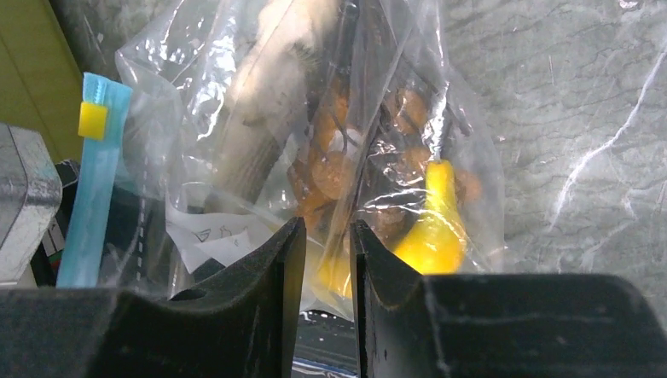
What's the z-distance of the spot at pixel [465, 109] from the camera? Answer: I'd estimate 0.182 metres.
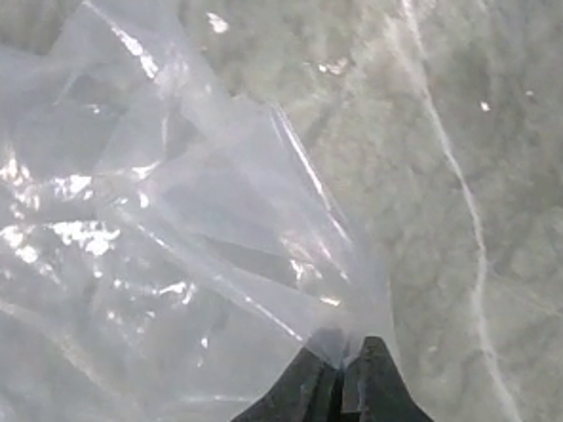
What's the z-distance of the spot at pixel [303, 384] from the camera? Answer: I'd estimate 0.117 metres.
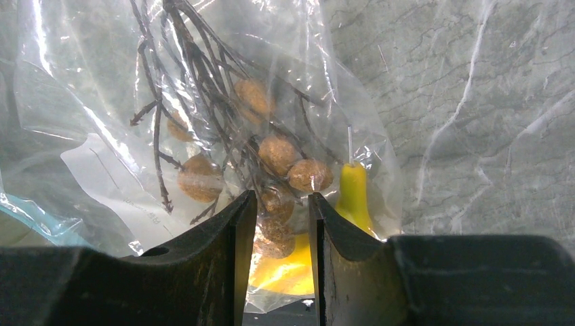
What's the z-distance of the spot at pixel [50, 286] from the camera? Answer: I'd estimate 0.032 metres.
